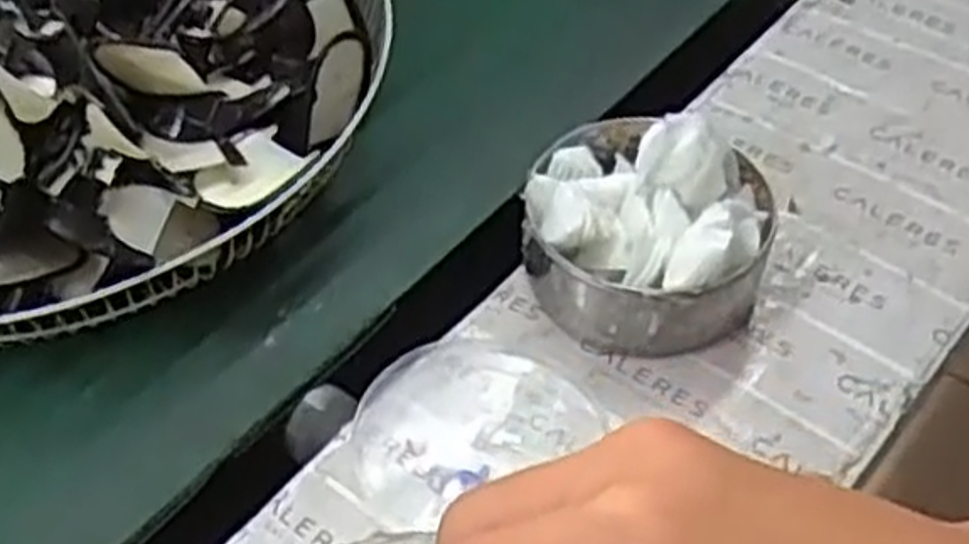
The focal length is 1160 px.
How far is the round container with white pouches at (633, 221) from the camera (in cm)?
57.0
